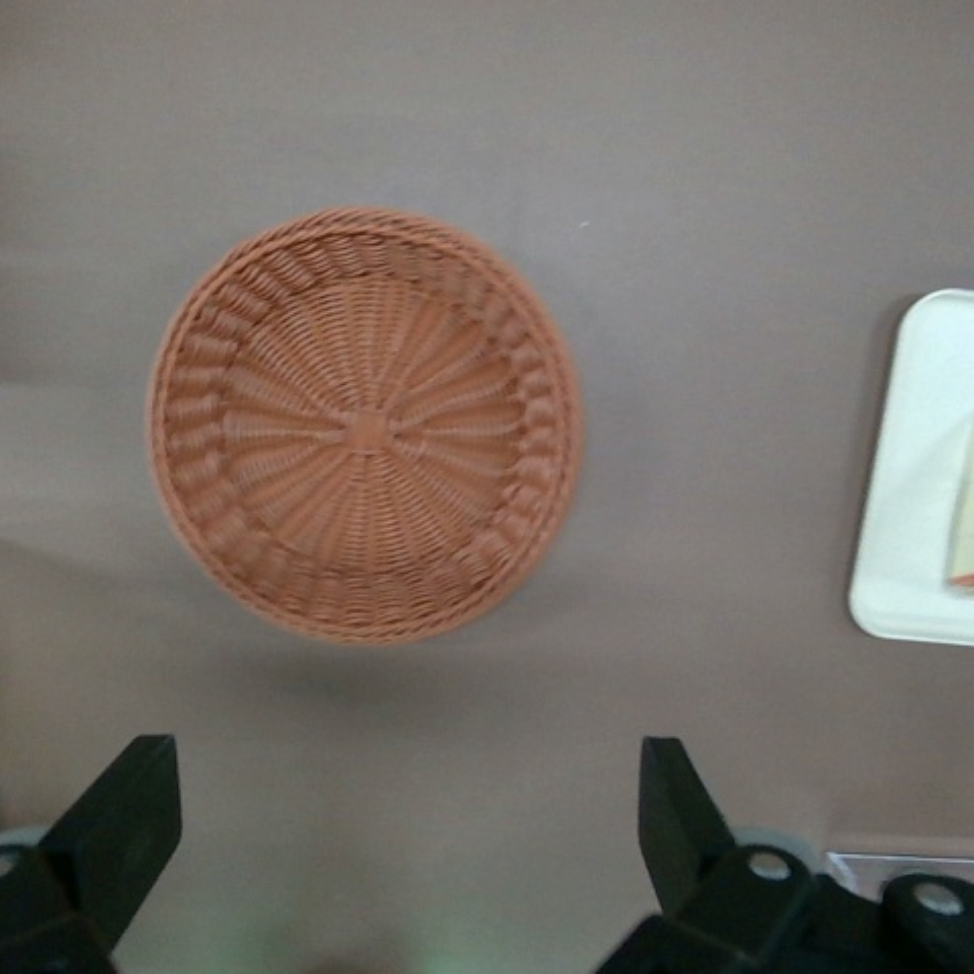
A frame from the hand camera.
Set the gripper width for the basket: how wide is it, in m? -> I'd estimate 0.289 m.
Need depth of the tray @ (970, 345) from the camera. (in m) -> 0.580 m from the camera.
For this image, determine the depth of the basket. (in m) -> Somewhere near 0.568 m.
